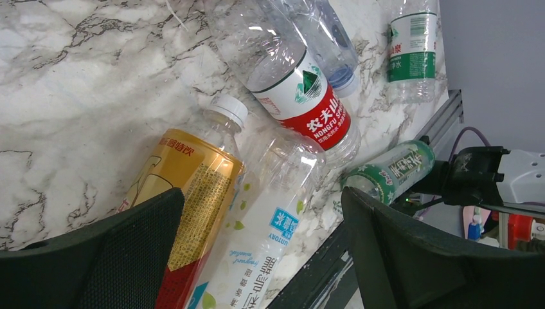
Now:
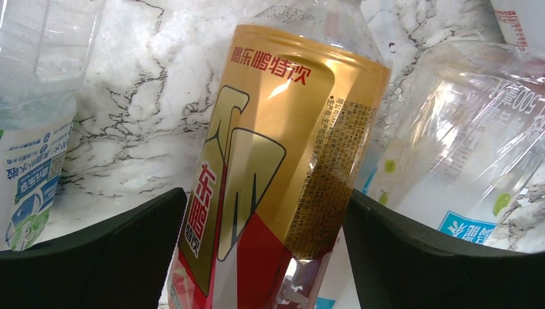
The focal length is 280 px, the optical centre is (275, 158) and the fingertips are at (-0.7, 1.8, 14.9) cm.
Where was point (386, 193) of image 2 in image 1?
[245, 201]
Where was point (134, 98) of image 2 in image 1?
[16, 225]
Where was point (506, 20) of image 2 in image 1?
[266, 102]
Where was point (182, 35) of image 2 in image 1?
[52, 165]
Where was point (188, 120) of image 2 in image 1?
[74, 224]
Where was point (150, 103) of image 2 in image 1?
[34, 224]
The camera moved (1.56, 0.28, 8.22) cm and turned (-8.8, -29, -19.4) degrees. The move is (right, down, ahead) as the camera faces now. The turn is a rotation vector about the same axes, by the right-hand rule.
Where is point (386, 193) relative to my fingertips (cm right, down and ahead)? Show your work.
Same point in image 1: (245, 201)
Lens distortion: too large to triangulate
Estimated depth ≈ 13.3 cm
Right of the camera = (x − centre x) × depth ÷ focal length = (386 − 275) × 13.3 ÷ 280 = 5.3 cm
Down from the camera = (y − centre y) × depth ÷ focal length = (193 − 158) × 13.3 ÷ 280 = 1.7 cm
From the fingertips = (right, down, depth) − fingertips = (5.3, 1.7, 13.3) − (-0.7, 1.8, 14.9) = (6.0, -0.1, -1.6) cm
Between the fingers? no
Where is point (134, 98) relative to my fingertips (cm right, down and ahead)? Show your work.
Same point in image 1: (16, 225)
Lens distortion: small
Corrected for the turn = (16, 225) rotated by (8.8, 29, 19.4) degrees = (206, 123)
Parallax in x = 206 − 134 = 72 px
Pixels from centre = 206 − 275 = -69 px
Depth = (focal length × move right − pixels from centre × move ahead) ÷ parallax = (280 × 1.56 − (-69) × 8.22) ÷ 72 = (436.8 − (-567.18)) ÷ 72 = 1003.98 ÷ 72 = 13.9 cm
Right of the camera = (x − centre x) × depth ÷ focal length = (134 − 275) × 13.9 ÷ 280 = -7.0 cm
Down from the camera = (y − centre y) × depth ÷ focal length = (98 − 158) × 13.9 ÷ 280 = -3.0 cm
From the fingertips = (right, down, depth) − fingertips = (-7.0, -3.0, 13.9) − (-0.7, 1.8, 14.9) = (-6.3, -4.8, -1.0) cm
Between the fingers? no
